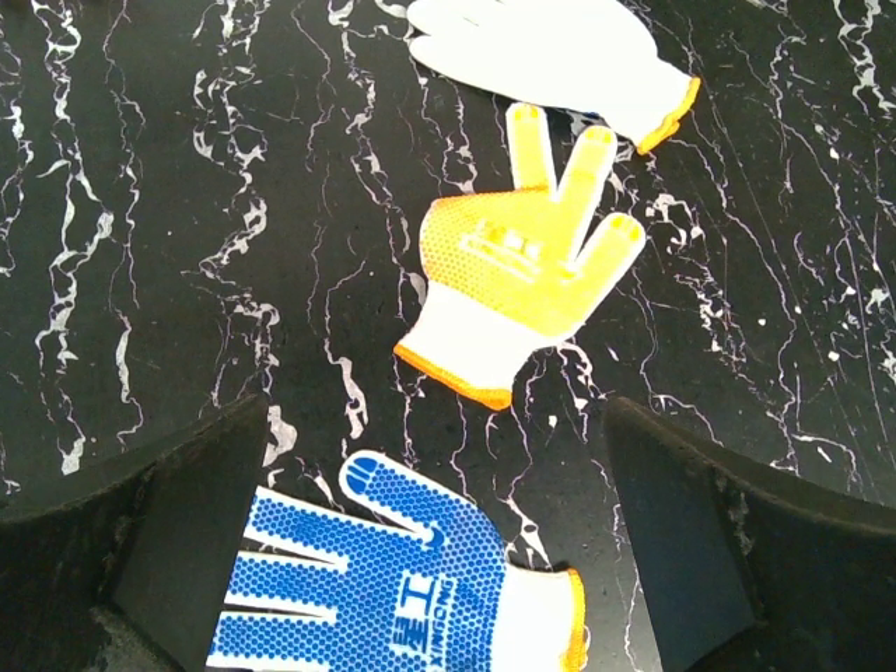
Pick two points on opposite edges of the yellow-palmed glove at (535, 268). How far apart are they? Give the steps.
Physical size ≈ 11.8 cm
Opposite edges: (448, 198), (591, 313)
Apparent size = √((591 - 448)² + (313 - 198)²) = 184 px
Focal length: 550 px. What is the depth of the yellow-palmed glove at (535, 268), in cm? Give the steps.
Depth = focal length · physical size / apparent size = 550 · 11.8 / 184 = 35.3 cm
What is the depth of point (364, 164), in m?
0.392
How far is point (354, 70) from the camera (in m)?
0.415
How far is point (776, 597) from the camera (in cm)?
7.3
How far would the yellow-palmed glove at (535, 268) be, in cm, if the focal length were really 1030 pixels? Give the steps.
Depth = focal length · physical size / apparent size = 1030 · 11.8 / 184 = 66.1 cm
